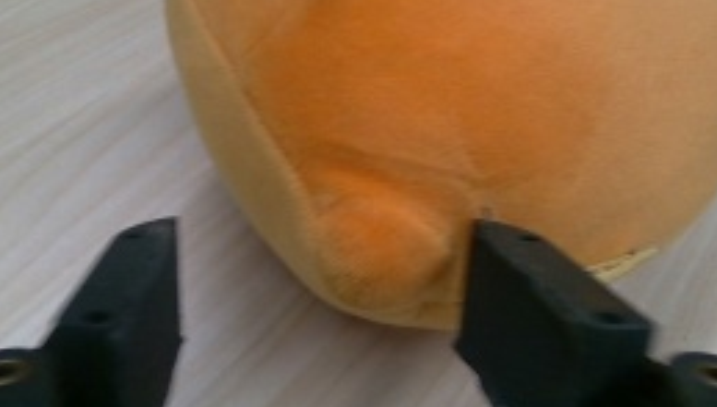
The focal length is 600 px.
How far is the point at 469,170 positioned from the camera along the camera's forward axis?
0.324 feet

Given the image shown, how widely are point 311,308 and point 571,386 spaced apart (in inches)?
4.04

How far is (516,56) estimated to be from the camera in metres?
0.113

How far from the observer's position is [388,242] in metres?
0.106

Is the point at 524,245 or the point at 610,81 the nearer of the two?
the point at 524,245

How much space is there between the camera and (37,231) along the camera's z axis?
17.0 cm

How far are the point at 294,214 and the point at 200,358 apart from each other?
61 millimetres

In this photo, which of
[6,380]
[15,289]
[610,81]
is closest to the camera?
[6,380]

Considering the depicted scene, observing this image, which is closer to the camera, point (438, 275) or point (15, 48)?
point (438, 275)

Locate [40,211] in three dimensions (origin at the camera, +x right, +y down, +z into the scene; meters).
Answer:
(-0.098, 0.002, 0.174)

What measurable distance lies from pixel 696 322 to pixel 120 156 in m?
0.185

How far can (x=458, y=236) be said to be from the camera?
99mm

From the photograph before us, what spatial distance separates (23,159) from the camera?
0.185m

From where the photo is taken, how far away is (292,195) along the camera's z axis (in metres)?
0.117

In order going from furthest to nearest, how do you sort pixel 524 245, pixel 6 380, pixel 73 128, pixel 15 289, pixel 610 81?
pixel 73 128, pixel 15 289, pixel 610 81, pixel 524 245, pixel 6 380

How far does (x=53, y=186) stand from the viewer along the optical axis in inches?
7.11

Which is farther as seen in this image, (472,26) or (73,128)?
(73,128)

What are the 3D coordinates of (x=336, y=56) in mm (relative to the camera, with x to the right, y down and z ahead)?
(-4, -27, 111)

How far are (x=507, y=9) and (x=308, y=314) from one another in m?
0.096

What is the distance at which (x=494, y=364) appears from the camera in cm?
9.4

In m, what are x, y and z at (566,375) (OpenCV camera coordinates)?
(0.025, 0.021, 0.076)

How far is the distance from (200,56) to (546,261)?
0.068m

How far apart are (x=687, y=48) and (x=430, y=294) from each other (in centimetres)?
7.0
